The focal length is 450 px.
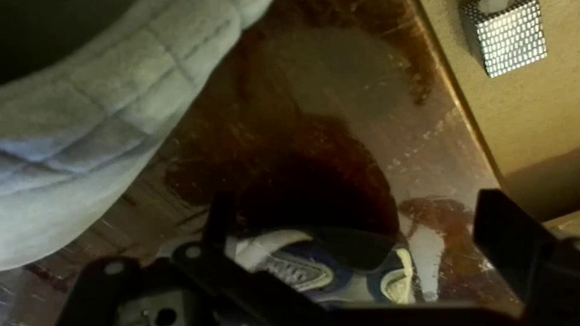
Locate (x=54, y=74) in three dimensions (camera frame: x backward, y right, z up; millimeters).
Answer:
(-101, -55, 20)

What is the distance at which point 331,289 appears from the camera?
0.20 meters

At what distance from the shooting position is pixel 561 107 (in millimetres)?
1066

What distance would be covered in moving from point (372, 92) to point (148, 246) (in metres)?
0.14

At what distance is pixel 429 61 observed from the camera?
0.553ft

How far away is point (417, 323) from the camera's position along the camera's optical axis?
92mm

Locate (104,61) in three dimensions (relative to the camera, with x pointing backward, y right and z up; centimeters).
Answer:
(-10.2, -4.3, 2.4)

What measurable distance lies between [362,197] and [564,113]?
3.493 ft

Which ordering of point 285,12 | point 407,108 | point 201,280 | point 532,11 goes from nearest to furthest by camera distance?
point 201,280 → point 285,12 → point 407,108 → point 532,11

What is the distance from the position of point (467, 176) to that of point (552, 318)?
0.13 metres

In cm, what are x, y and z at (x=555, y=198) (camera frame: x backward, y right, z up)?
(-122.4, 71.1, -9.4)

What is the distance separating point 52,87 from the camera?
0.327ft

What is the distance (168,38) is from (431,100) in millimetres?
113

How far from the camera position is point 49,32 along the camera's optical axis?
0.484ft

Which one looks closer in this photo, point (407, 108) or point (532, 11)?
point (407, 108)

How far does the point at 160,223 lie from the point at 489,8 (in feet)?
2.75

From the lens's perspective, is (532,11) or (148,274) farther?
(532,11)

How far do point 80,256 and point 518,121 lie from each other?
1086 mm

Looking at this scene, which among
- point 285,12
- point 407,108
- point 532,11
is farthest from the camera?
point 532,11

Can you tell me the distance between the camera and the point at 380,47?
0.17 metres

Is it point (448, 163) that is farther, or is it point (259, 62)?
point (448, 163)

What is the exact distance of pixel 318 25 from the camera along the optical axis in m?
0.16

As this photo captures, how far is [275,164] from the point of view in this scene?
0.20 metres
